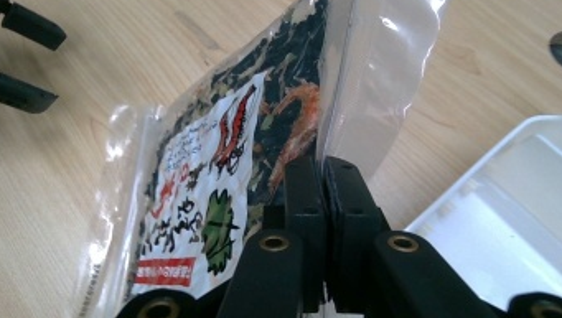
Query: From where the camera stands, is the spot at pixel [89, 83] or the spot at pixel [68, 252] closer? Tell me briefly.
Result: Pretty sure it's the spot at pixel [68, 252].
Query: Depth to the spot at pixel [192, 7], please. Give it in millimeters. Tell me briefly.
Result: 351 millimetres or so.
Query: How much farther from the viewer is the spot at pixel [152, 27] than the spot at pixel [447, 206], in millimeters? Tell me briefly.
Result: by 80 millimetres
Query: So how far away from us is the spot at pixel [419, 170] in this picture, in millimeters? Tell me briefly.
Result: 279 millimetres, roughly.
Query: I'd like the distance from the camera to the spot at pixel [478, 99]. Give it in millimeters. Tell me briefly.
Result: The camera is 306 millimetres from the spot at pixel [478, 99].
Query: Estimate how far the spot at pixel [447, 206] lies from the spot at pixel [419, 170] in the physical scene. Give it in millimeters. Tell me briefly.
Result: My estimate is 35 millimetres.
